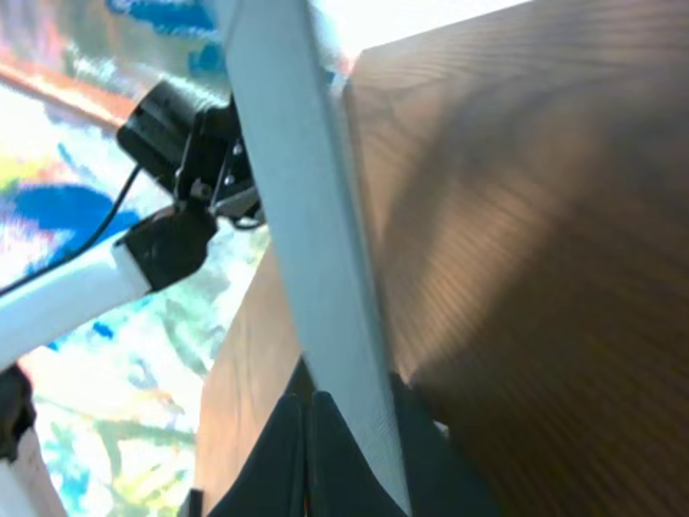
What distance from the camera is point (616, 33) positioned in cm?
28.3

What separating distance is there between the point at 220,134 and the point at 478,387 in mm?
228

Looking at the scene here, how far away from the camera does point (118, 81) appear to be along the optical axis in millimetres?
1027

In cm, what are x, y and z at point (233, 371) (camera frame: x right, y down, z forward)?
(-20.3, 20.5, 83.0)

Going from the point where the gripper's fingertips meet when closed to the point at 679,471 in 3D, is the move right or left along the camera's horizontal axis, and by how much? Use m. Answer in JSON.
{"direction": "right", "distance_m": 0.125}

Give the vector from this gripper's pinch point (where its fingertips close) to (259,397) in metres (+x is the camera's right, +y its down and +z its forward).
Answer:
(-0.108, 0.156, 0.537)

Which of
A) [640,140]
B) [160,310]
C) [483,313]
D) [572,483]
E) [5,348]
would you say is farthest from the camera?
[160,310]

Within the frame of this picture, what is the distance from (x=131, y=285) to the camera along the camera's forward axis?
0.386 meters

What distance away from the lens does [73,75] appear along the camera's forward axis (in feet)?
3.288

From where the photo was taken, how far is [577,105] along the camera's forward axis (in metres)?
0.289

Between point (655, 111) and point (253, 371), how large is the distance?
0.606 m

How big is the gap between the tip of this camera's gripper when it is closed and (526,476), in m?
0.173

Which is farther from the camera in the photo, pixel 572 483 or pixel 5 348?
pixel 5 348

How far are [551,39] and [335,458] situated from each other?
35.5 cm

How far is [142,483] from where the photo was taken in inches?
56.25

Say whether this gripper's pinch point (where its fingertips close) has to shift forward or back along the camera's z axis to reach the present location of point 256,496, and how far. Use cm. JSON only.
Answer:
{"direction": "back", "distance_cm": 3.5}

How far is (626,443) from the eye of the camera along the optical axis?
192 mm

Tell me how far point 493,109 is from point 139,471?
1512 millimetres

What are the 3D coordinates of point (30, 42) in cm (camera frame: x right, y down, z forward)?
(-69.4, -47.9, 95.8)

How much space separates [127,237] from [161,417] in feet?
3.830

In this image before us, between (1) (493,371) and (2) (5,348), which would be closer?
(1) (493,371)

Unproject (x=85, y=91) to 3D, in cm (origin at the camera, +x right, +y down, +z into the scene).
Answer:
(-60.2, -38.9, 102.1)

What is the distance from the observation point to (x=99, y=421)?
1314 millimetres

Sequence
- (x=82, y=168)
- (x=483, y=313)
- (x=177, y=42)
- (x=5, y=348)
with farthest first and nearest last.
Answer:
1. (x=82, y=168)
2. (x=177, y=42)
3. (x=5, y=348)
4. (x=483, y=313)

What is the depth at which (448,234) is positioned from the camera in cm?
36.1

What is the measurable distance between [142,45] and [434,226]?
933 millimetres

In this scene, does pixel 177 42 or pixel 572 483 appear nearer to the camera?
pixel 572 483
